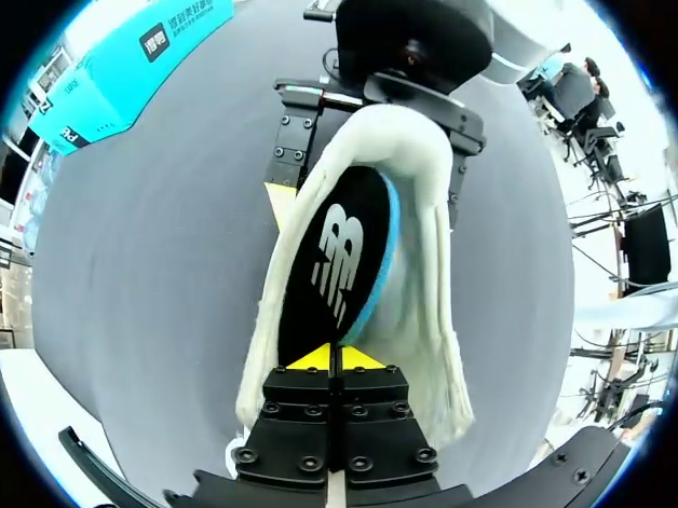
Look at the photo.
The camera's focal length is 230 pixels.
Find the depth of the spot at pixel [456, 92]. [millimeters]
About 238 millimeters
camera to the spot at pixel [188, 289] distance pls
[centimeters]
About 15.6 centimeters
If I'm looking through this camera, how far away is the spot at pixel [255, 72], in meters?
About 0.206 meters
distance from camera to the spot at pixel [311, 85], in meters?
About 0.108 meters
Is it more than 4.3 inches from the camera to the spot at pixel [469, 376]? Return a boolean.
True
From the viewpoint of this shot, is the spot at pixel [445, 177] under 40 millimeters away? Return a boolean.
False
